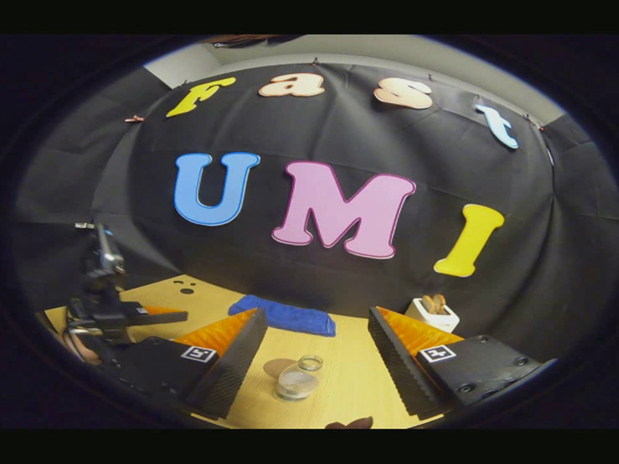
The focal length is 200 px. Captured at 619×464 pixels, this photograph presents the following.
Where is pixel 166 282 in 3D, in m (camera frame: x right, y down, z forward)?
(-0.631, 0.229, 0.635)

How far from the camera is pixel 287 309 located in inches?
25.63

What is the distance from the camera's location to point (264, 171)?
1.821ft

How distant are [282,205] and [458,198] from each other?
55.3 centimetres

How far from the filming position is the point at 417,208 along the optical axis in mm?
505

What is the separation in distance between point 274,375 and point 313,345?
18.5 centimetres

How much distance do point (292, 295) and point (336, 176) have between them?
47.8 cm

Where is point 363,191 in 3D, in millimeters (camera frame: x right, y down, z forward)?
(150, -129, 519)

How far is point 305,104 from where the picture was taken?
18.67 inches

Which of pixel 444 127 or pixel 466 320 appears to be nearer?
pixel 444 127

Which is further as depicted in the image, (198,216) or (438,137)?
(198,216)

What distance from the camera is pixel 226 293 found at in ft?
2.33

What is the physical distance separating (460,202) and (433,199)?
10.6cm

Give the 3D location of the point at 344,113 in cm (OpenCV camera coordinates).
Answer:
(9.9, -40.9, 46.7)

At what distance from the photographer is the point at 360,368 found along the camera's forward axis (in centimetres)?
38.3

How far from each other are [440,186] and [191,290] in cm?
99.2

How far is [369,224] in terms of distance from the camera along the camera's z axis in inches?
21.32

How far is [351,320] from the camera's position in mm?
642

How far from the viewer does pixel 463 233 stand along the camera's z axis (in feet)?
1.57

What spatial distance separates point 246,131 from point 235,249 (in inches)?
18.41
